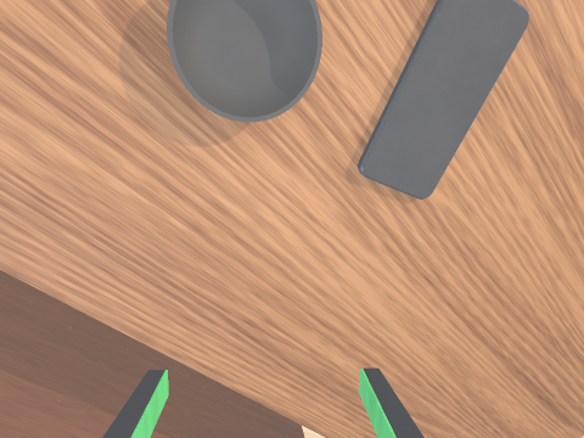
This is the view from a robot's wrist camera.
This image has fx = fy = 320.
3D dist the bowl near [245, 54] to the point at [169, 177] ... 9.5 cm
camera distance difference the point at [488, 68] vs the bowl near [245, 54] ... 3.9 cm
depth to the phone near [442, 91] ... 23.7 cm
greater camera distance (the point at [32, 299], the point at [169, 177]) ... the point at [32, 299]
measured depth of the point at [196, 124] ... 21.3 cm
